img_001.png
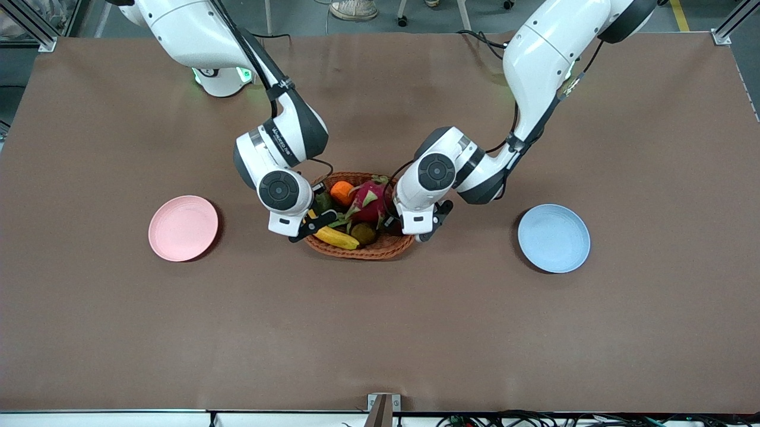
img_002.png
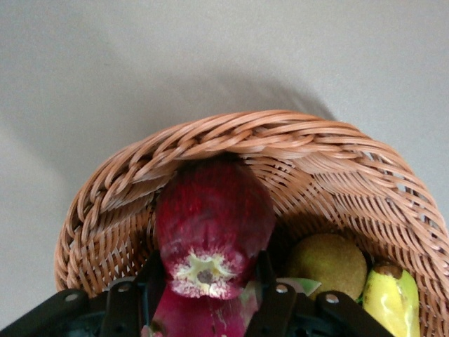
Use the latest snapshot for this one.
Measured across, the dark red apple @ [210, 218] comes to 5.8 cm.
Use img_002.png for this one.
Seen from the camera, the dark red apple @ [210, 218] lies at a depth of 12.5 cm.
